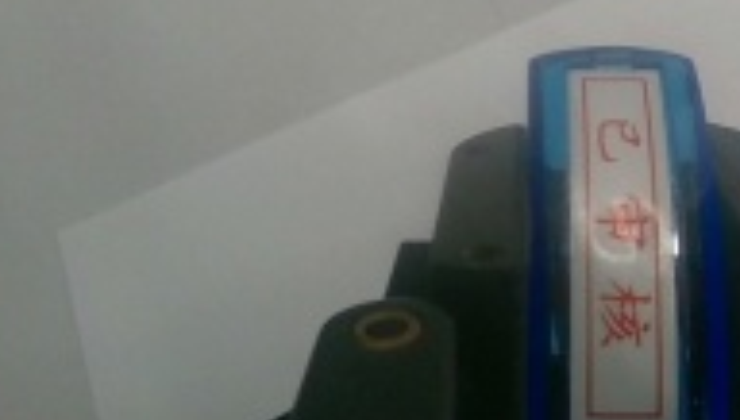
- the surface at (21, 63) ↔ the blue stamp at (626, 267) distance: 0.14m
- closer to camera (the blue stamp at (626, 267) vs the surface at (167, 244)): The blue stamp at (626, 267)
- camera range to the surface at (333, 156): 0.16m
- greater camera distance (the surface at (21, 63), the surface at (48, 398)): The surface at (21, 63)
